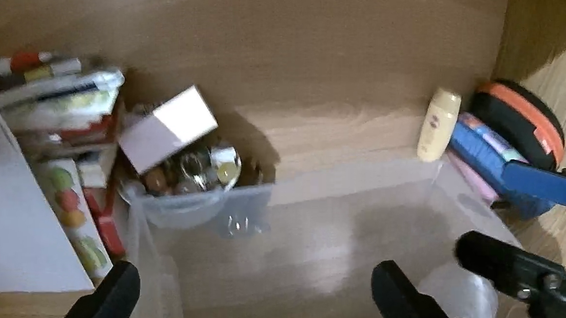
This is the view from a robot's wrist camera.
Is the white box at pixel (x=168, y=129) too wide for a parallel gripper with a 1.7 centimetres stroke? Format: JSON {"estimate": true}
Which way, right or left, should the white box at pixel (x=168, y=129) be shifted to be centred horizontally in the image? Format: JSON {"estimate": "right"}
